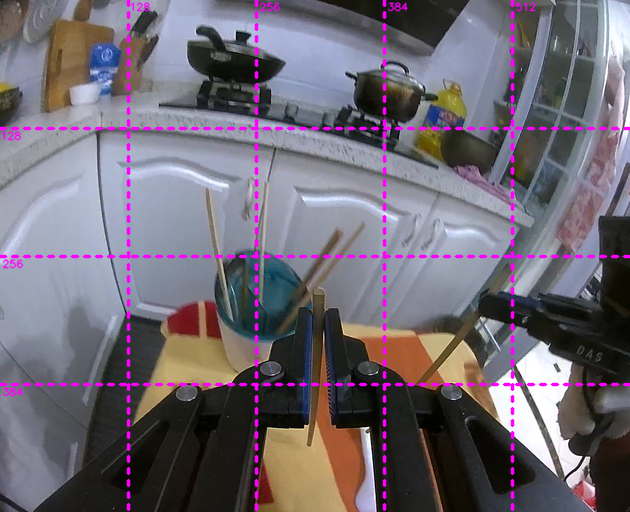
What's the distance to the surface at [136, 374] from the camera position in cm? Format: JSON {"result_cm": 66.9}
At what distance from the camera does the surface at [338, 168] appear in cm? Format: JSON {"result_cm": 59.3}
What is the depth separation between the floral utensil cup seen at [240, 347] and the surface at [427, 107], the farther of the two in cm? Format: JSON {"result_cm": 66.7}
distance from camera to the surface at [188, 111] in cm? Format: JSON {"result_cm": 48.4}
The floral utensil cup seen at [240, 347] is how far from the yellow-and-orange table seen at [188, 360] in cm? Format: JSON {"result_cm": 11.5}
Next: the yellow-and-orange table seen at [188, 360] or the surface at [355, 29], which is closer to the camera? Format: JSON {"result": "yellow-and-orange table seen at [188, 360]"}
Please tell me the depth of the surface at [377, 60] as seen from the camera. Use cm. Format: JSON {"result_cm": 88.8}
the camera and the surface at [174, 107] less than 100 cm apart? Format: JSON {"result": true}
